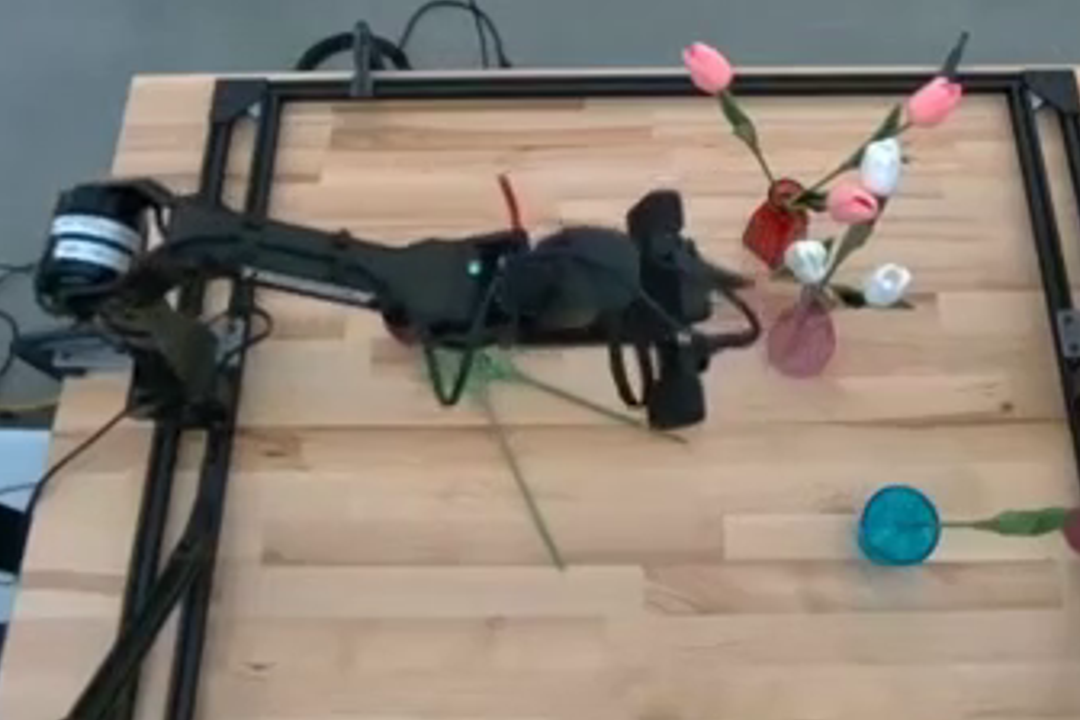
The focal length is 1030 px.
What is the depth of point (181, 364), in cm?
88.7
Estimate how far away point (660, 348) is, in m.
0.804
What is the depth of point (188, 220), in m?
0.664
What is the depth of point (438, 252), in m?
0.736
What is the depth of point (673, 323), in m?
0.740
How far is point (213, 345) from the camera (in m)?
0.940
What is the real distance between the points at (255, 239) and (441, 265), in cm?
12.7
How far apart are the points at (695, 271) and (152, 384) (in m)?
0.494
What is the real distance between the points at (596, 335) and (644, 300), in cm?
4.7
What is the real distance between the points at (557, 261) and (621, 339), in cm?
12.2
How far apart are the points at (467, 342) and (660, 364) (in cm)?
15.6
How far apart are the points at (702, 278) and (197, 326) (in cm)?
47.2
